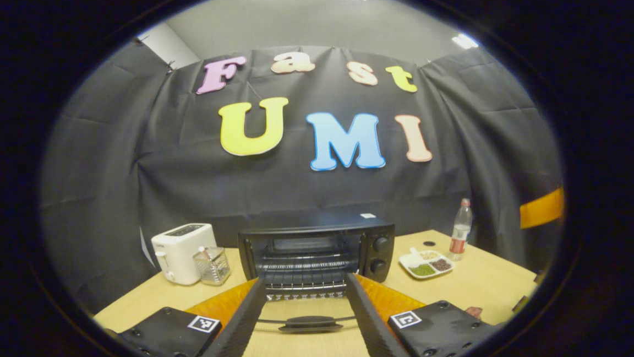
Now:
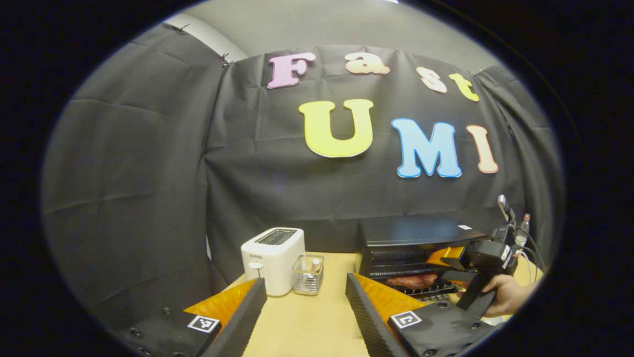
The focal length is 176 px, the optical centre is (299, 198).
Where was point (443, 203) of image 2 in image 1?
[365, 194]
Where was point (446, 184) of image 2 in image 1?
[367, 175]
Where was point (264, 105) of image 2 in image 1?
[191, 110]
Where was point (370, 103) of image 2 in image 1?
[285, 101]
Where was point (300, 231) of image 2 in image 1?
[208, 225]
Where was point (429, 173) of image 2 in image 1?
[346, 164]
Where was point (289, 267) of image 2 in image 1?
[190, 256]
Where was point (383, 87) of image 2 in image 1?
[305, 84]
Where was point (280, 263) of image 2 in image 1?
[180, 251]
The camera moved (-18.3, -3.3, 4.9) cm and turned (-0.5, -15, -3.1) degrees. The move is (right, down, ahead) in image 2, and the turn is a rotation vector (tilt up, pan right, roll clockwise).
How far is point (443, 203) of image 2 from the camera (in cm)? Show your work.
Same point in image 1: (365, 194)
Lens distortion: too large to triangulate
Depth ≈ 63.5 cm
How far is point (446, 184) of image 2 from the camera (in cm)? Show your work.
Same point in image 1: (367, 175)
Lens distortion: too large to triangulate
Depth ≈ 62.8 cm
